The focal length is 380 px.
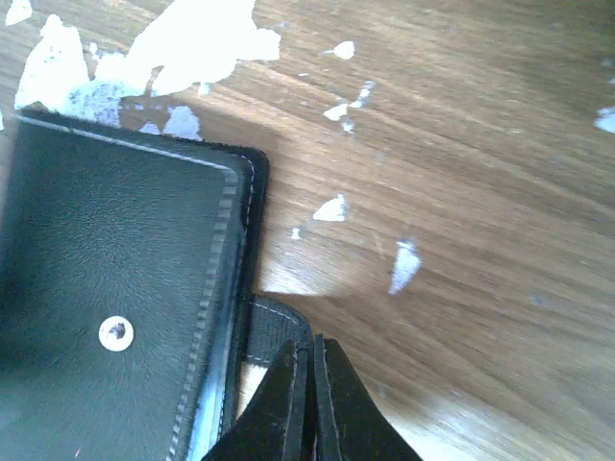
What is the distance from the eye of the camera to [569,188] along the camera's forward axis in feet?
0.288

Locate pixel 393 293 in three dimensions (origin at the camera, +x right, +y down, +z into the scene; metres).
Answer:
(0.023, 0.016, 0.101)

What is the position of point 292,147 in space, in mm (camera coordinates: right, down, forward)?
(-5, -23, 104)

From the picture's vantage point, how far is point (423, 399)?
0.102 m

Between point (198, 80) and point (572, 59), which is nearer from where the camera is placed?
point (572, 59)

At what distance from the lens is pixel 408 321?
0.101 m

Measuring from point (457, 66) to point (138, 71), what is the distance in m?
0.091

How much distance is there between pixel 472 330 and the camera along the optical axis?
0.318 feet

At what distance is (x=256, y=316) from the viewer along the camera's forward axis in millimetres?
108

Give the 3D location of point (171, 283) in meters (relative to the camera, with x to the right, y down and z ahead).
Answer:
(-0.037, 0.014, 0.102)

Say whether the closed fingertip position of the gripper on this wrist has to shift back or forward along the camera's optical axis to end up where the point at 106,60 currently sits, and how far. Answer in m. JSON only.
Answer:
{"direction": "forward", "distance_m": 0.020}

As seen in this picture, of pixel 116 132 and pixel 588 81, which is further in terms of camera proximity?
pixel 116 132

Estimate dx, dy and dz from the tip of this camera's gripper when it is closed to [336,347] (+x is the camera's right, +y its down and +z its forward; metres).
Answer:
(0.006, -0.006, -0.009)

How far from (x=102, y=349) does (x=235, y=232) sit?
0.169 ft

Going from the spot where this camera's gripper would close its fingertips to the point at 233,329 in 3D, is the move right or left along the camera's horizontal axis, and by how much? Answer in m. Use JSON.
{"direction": "left", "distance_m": 0.021}

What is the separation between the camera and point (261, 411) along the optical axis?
0.200 feet

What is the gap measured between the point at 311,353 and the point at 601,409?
0.072 metres

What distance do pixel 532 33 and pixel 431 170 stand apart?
0.038m

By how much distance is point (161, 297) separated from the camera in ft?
0.335

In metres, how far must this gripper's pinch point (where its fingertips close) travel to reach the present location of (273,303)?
0.021

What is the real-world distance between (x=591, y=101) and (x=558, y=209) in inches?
1.00

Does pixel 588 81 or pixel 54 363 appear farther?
pixel 54 363

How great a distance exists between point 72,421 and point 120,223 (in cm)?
6.0

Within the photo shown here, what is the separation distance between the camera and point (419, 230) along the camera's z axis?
98mm

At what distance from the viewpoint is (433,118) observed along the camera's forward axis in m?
0.094
